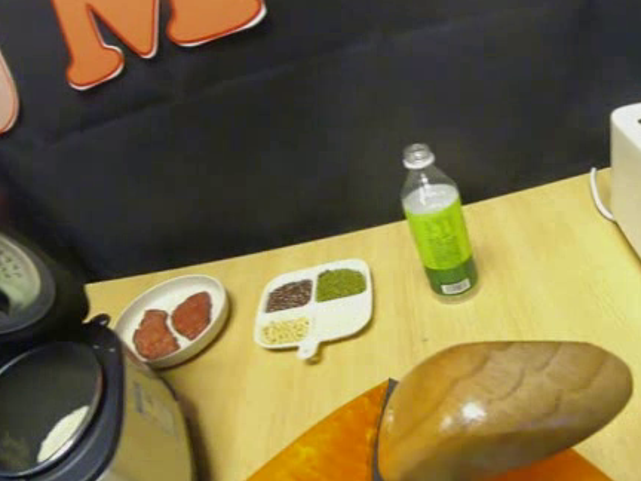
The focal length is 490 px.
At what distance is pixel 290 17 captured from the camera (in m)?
0.612

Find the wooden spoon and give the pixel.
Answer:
(502, 408)

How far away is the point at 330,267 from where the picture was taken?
26.81 inches

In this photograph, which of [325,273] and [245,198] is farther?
[245,198]

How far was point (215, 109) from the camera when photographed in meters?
0.715

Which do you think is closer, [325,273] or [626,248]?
[626,248]

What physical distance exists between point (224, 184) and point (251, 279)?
18.8 centimetres

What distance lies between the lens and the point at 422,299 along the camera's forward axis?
0.574 m

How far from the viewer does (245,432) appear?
18.99 inches

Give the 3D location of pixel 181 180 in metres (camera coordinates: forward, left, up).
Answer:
(0.801, 0.244, 0.110)

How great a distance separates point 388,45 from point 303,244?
386mm

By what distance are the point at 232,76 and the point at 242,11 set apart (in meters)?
0.114

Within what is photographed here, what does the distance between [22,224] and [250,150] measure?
23.30 inches

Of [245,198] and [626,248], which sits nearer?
[626,248]

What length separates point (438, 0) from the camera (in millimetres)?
573

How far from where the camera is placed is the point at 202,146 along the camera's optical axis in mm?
758

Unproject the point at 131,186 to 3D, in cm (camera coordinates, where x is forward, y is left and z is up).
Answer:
(81.9, 34.8, 9.9)

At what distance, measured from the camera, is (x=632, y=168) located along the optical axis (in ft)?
1.430
